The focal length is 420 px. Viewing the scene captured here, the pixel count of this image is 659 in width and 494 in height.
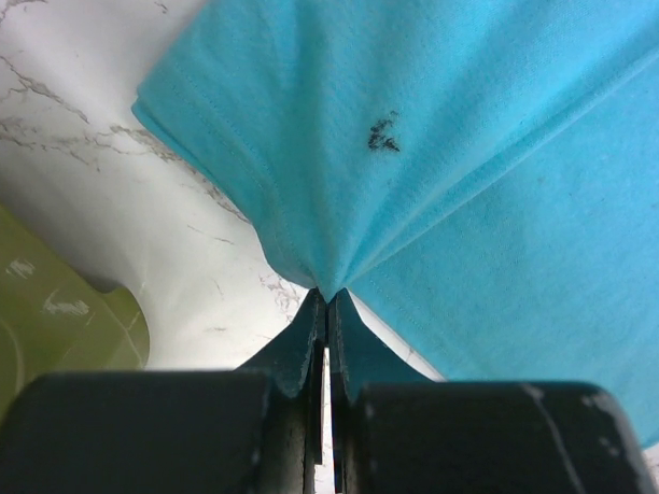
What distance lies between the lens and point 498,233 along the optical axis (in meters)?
0.180

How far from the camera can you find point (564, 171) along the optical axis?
167 mm

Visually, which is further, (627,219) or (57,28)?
(627,219)

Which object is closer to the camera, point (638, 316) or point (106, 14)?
point (106, 14)

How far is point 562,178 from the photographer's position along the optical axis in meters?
0.168

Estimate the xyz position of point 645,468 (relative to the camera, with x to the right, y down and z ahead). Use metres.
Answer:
(0.023, 0.016, 0.030)

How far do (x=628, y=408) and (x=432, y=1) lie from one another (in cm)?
23.4

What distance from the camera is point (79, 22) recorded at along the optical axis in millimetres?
148

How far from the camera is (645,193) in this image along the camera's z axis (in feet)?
0.561

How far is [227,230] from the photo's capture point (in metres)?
0.185

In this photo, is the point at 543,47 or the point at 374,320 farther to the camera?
the point at 374,320

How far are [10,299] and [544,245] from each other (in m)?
0.205

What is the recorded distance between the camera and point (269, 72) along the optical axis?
0.151m

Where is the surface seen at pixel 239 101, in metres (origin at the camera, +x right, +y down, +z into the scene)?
(-0.033, -0.054, 0.155)

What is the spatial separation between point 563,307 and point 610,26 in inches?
4.71

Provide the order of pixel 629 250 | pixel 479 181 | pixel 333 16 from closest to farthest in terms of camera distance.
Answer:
pixel 333 16
pixel 479 181
pixel 629 250

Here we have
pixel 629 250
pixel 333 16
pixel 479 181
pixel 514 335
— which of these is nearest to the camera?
pixel 333 16

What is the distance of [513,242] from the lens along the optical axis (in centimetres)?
18.3

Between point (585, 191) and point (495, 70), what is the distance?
0.219 feet

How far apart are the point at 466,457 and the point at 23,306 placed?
0.520 ft

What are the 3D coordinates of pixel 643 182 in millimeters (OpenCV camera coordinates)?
(128, -26, 169)

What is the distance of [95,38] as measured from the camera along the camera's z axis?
0.493 ft

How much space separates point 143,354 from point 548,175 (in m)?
0.200
